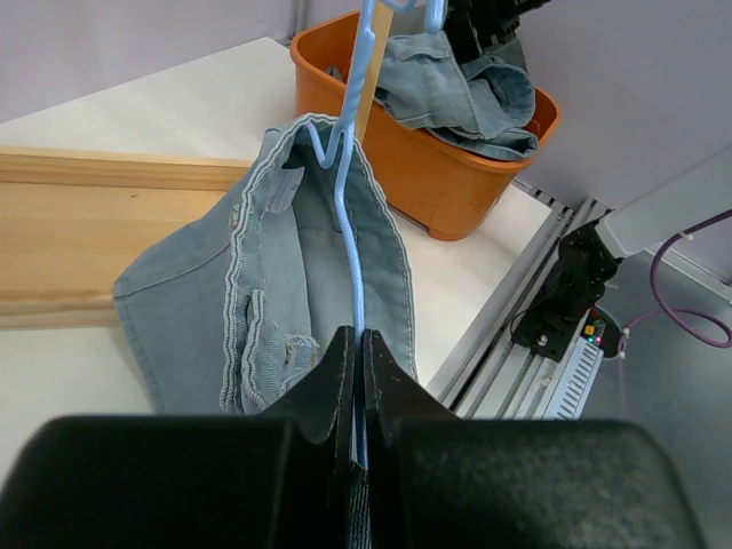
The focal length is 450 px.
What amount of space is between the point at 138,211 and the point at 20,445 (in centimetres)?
30.6

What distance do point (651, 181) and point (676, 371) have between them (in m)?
0.338

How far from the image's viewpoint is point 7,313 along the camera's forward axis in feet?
1.465

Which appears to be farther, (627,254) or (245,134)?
(245,134)

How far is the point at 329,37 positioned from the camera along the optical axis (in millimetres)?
719

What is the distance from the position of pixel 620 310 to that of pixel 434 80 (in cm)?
46.1

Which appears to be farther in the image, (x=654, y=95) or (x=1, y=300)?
(x=654, y=95)

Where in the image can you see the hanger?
(344, 225)

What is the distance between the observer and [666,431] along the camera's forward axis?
56.7cm

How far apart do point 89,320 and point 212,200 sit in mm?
231

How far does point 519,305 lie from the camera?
2.130ft

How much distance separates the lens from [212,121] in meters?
0.740

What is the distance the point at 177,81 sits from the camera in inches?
30.95

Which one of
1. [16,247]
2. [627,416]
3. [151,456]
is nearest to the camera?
[151,456]

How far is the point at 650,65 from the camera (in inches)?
26.56

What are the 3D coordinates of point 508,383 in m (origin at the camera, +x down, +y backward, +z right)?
(0.132, -0.559, 0.177)

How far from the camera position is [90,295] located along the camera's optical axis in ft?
1.501

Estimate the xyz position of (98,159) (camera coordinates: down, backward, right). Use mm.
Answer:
(-154, -570, -347)
